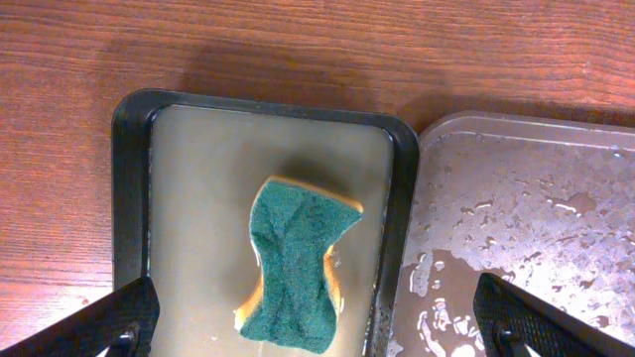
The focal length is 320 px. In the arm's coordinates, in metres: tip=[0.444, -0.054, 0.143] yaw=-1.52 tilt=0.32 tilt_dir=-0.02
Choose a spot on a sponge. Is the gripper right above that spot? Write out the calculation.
Sponge: pixel (303, 217)
Going straight down, the gripper lands at: (313, 205)
Gap right in the picture: about -0.006 m
Gap up in the picture: about -0.008 m
Picture right, in the arm's axes = (cos(yaw), sin(yaw)) = (cos(-1.52), sin(-1.52)) = (0.051, -0.999)
Picture up, in the arm's axes = (-sin(yaw), cos(yaw)) = (0.999, 0.051)
Move = gap right * picture right + gap up * picture up = -0.006 * (0.051, -0.999) + (-0.008) * (0.999, 0.051) = (-0.008, 0.006) m
Target = tip + move = (0.444, -0.054) + (-0.008, 0.006) = (0.436, -0.048) m
Distance to move = sqrt((-0.008)^2 + 0.006^2) = 0.010 m
Lined up (within 0.02 m)? 0.010 < 0.02, so yes
